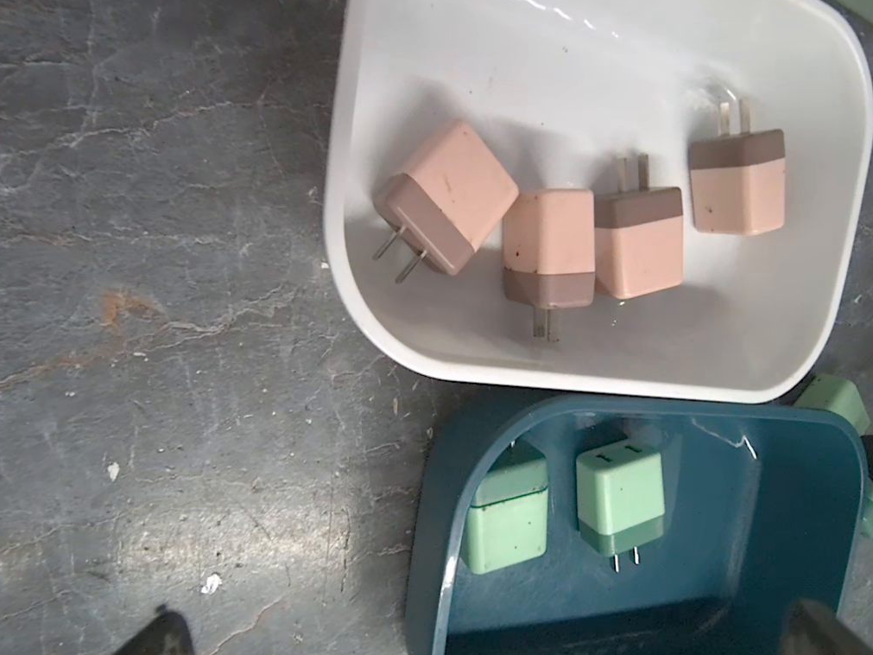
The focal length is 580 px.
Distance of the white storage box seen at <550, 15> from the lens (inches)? Its depth is about 10.2 in.
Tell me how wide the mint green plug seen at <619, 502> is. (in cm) 4.6 cm, roughly.
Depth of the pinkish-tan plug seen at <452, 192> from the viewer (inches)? Its depth is about 9.0 in.
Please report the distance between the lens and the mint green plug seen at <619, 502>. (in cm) Estimated at 29.2 cm.
